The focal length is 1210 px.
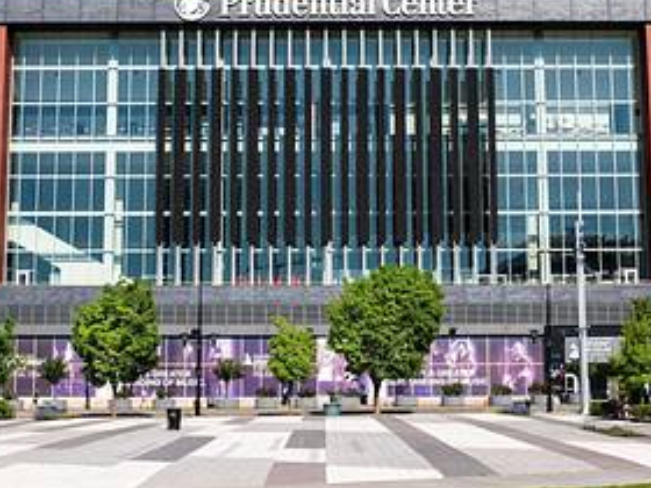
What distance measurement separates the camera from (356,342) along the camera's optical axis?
75158 mm

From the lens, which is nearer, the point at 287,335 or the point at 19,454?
the point at 19,454

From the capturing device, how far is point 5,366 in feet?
256

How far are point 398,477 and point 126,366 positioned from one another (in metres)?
45.7

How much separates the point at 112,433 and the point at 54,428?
5505 mm

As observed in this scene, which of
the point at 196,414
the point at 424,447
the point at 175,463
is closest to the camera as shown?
the point at 175,463

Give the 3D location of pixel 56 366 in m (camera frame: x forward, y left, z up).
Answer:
(79.40, 17.43, -7.91)

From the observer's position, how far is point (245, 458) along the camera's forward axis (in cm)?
3354

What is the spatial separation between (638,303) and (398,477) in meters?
47.7

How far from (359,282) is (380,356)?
18.1 ft

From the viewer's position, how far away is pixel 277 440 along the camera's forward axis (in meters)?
42.1

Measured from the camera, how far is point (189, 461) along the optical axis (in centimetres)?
3270

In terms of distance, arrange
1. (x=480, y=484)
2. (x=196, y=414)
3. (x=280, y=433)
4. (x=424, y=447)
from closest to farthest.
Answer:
(x=480, y=484) < (x=424, y=447) < (x=280, y=433) < (x=196, y=414)

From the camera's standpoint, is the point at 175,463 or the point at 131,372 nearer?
the point at 175,463

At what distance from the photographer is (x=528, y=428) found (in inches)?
1945

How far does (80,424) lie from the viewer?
5640 centimetres

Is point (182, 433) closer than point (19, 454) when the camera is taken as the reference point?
No

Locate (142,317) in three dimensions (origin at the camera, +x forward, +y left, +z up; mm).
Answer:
(72047, 10772, -4317)

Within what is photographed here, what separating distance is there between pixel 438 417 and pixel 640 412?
12.7 m

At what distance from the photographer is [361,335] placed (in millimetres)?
75011

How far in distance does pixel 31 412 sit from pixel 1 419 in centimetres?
1249

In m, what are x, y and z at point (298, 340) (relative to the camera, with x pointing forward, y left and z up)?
(78.07, 1.71, -6.17)

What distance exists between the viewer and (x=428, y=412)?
7255 centimetres
